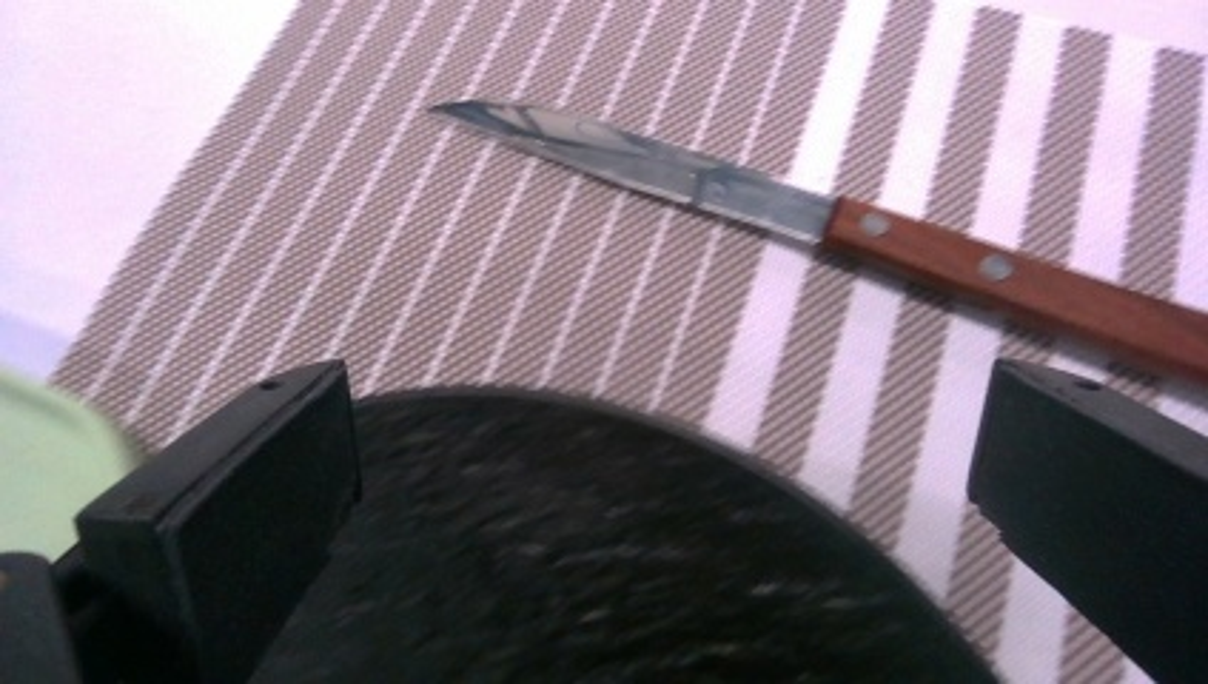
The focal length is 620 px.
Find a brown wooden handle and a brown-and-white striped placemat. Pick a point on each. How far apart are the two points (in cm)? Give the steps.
Brown wooden handle: at (1146, 332), depth ≈ 12.6 cm
Brown-and-white striped placemat: at (363, 237), depth ≈ 15.4 cm
Offset across the image ≈ 17.3 cm
Depth offset = 15.4 - 12.6 = 2.8 cm
Distance = sqrt(offset across the image^2 + depth offset^2) = sqrt(17.3^2 + 2.8^2) = 17.5 cm
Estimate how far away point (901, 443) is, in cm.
13.1
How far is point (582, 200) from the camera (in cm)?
15.3
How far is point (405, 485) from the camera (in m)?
0.12
